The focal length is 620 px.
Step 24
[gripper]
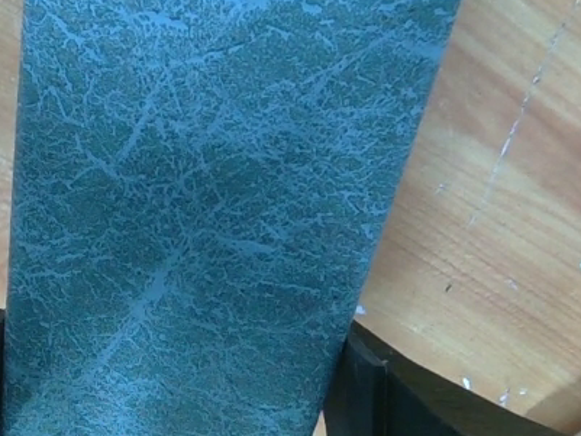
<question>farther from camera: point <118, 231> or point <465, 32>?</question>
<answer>That's point <465, 32>.</answer>
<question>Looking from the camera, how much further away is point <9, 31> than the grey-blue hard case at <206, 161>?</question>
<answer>Roughly 2.3 cm.</answer>
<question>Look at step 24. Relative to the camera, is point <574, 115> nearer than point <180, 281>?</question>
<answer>no</answer>
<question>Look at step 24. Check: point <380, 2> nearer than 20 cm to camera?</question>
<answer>yes</answer>
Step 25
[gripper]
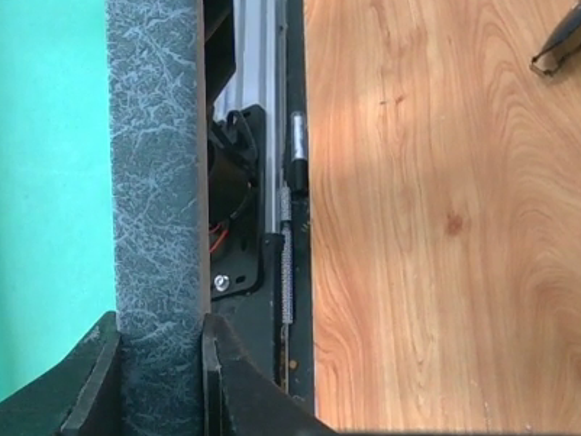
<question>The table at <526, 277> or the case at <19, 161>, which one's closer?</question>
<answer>Pretty sure it's the case.</answer>
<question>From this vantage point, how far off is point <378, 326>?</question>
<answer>Roughly 45.5 cm from the viewpoint.</answer>
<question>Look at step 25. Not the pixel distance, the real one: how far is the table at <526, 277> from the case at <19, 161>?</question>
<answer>They're about 33.1 cm apart.</answer>
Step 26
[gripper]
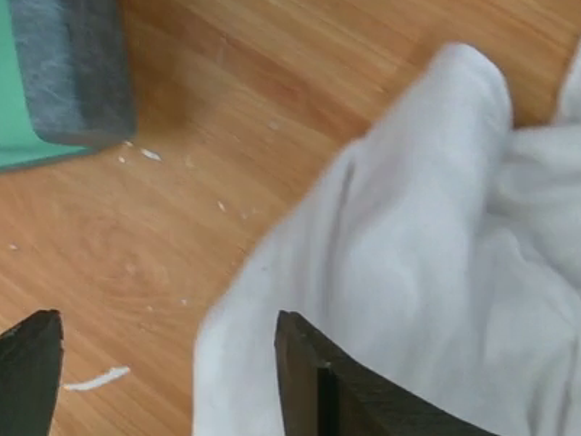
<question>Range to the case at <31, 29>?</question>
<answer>The depth is 18.3 cm.</answer>
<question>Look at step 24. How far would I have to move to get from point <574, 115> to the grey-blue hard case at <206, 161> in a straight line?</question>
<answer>Just about 8.2 cm.</answer>
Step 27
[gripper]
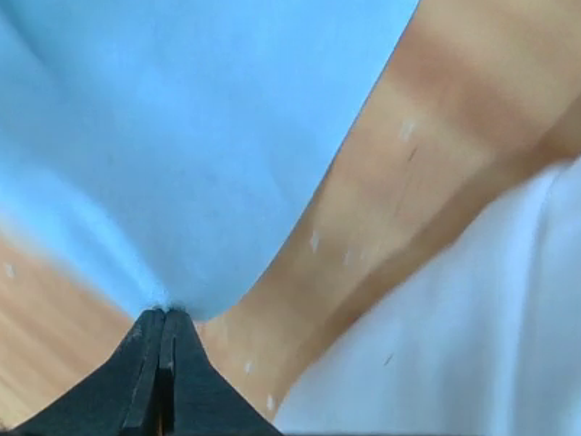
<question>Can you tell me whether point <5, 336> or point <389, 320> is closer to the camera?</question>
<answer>Point <389, 320>, by the look of it.</answer>
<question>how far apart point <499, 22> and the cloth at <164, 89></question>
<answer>approx 9.1 cm</answer>
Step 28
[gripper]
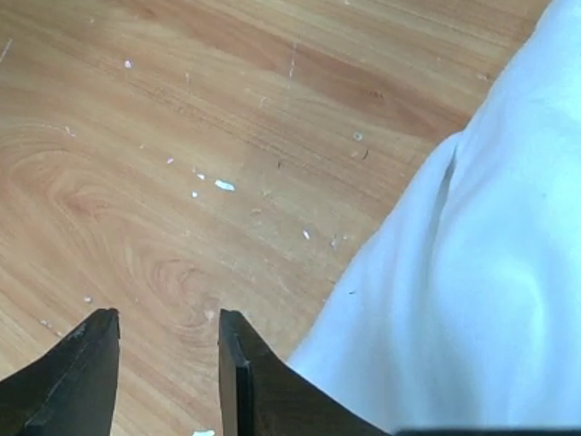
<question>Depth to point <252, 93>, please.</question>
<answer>Depth: 24.7 cm.</answer>
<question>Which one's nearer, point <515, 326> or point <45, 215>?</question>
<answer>Should be point <515, 326>.</answer>
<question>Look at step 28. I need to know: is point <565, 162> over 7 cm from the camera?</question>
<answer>yes</answer>
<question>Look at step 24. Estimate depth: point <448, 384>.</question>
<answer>Maybe 10.1 cm.</answer>
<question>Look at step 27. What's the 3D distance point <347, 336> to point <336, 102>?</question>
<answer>That's roughly 6.5 cm.</answer>
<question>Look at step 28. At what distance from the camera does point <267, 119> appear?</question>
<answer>Looks like 24.5 cm.</answer>
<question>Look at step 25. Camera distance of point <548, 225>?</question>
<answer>Somewhere near 42.4 cm.</answer>
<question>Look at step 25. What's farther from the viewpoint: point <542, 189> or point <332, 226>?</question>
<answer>The farther one is point <332, 226>.</answer>
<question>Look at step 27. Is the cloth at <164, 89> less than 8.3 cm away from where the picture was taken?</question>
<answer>no</answer>
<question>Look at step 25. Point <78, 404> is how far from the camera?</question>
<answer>Roughly 8.4 cm.</answer>
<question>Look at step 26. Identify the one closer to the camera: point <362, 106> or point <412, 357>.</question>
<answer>Point <412, 357>, I think.</answer>
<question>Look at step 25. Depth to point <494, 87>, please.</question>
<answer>49.3 cm, roughly.</answer>
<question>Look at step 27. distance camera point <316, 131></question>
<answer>18.1 cm, roughly.</answer>
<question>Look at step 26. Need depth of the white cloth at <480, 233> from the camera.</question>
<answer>Roughly 20.3 cm from the viewpoint.</answer>
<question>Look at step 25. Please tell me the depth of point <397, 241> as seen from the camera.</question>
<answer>Roughly 47.9 cm from the viewpoint.</answer>
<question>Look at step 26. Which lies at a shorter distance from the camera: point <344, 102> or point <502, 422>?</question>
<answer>Point <502, 422> is the nearer one.</answer>
